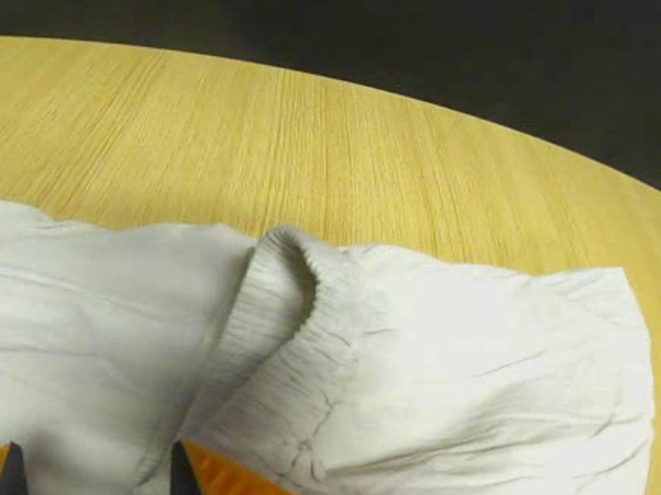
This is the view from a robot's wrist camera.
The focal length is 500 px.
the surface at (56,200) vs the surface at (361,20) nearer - the surface at (56,200)
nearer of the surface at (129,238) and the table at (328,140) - the surface at (129,238)
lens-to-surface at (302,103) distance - 35.9 centimetres
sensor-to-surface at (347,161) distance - 32.9 centimetres
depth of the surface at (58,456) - 14.8 centimetres
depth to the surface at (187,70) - 35.3 centimetres
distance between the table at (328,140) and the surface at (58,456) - 27.7 centimetres
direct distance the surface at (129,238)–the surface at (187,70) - 20.8 centimetres
